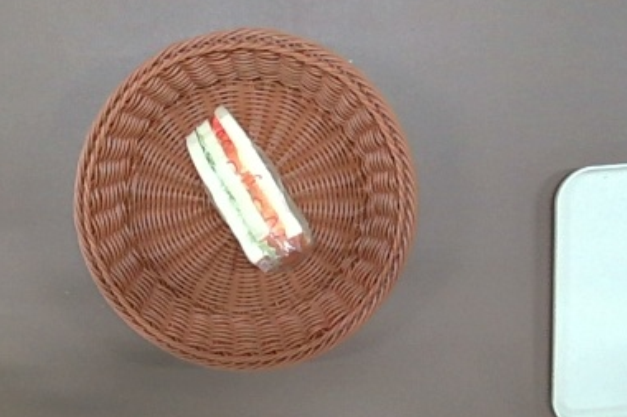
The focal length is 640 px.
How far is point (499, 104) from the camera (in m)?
0.59
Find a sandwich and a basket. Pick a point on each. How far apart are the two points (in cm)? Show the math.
Sandwich: at (246, 188), depth ~ 50.2 cm
Basket: at (119, 229), depth ~ 58.2 cm
Offset in the image plane ~ 12.0 cm
Depth offset = 58.2 - 50.2 = 8.0 cm
Total distance = sqrt(offset in the image plane**2 + depth offset**2) = sqrt(12.0**2 + 8.0**2) = 14.4 cm
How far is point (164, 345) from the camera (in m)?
0.57
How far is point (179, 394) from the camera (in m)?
0.64
